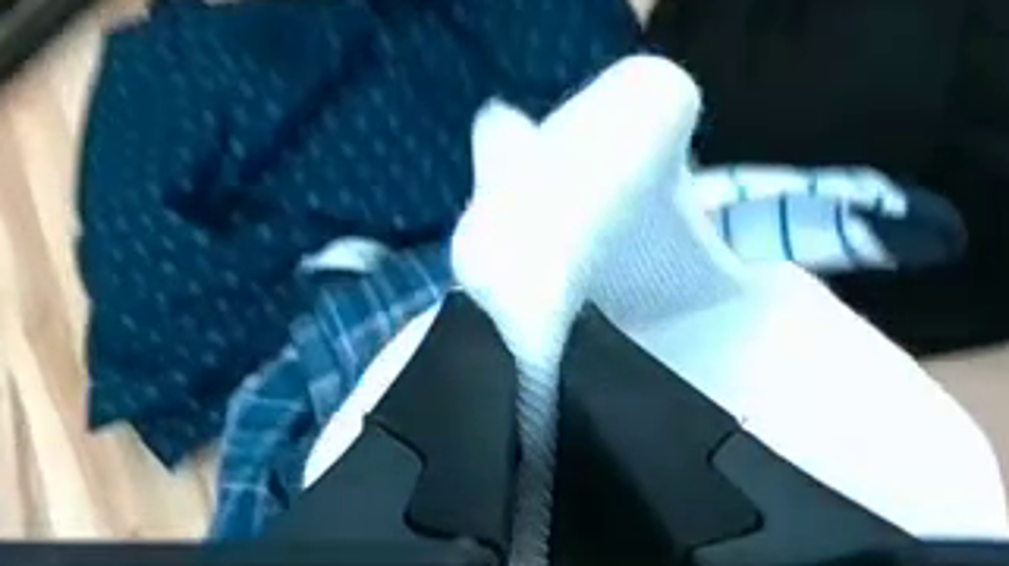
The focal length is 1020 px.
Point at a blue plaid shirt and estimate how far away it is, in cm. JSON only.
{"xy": [369, 303], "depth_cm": 40.9}
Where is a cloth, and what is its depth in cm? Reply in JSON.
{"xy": [284, 102], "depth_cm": 49.3}
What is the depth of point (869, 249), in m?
0.35
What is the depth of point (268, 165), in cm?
48.5
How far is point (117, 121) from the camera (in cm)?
55.5
